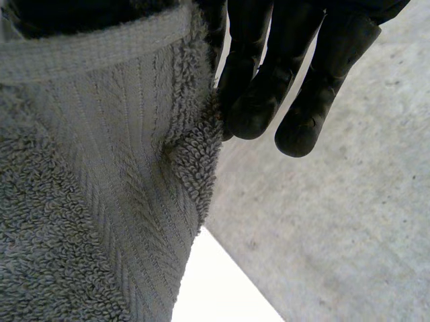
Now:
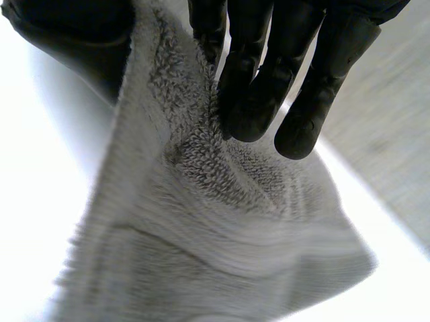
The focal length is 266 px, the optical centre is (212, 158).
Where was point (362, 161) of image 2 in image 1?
[248, 252]
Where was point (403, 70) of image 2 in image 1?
[265, 190]
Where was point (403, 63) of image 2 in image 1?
[265, 185]
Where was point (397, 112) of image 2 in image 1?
[265, 217]
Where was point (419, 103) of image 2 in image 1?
[276, 212]
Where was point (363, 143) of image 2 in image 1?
[247, 238]
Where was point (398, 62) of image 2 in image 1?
[262, 184]
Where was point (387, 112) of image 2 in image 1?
[259, 217]
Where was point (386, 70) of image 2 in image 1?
[256, 188]
